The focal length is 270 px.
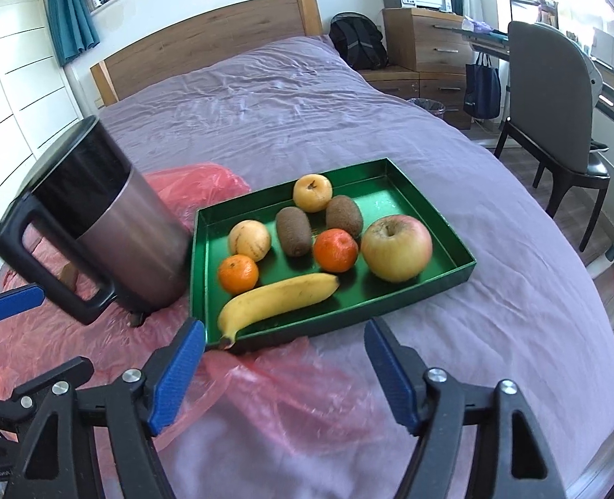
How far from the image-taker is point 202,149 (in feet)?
1.882

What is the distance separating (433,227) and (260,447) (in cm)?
29.2

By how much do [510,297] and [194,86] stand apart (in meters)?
1.429

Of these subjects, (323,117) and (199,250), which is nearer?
(199,250)

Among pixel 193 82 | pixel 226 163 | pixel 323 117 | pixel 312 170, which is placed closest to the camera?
pixel 312 170

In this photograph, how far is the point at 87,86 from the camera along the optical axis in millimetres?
1172

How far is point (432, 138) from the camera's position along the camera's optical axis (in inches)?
18.26

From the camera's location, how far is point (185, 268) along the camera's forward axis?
0.315 metres

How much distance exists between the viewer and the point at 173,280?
0.979 ft

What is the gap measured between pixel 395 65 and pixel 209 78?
1.163 metres

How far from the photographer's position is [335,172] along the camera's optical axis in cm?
37.5

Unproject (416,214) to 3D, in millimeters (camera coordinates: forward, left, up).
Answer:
(330, -143, 45)

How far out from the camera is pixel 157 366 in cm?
7.5

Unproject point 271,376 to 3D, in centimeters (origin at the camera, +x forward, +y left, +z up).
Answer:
(19.3, 2.7, -10.0)

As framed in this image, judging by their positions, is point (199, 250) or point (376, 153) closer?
point (199, 250)

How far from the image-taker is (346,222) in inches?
11.78

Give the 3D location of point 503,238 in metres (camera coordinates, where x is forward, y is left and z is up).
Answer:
(0.269, -0.244, 0.013)

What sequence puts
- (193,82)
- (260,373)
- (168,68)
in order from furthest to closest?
(168,68), (193,82), (260,373)

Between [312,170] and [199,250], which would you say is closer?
[199,250]

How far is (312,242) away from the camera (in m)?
0.306

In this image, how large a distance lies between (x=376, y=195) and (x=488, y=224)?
163mm

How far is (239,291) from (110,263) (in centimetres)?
14.5

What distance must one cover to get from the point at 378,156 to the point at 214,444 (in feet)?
1.473
